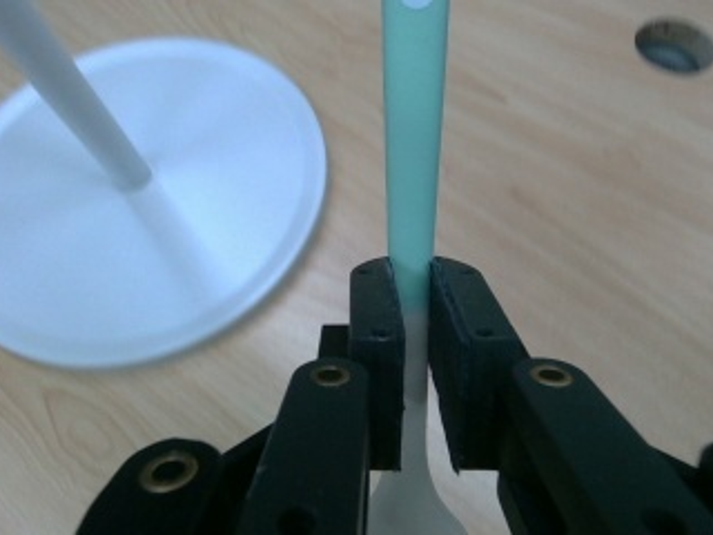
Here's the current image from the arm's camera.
Can you see a green-handled utensil? Write 1 for yes and 0 for no. -> 1
What's the distance between the spot at pixel (201,65) and the spot at pixel (297,137)? Measure in centimeters. Number only. -> 8.3
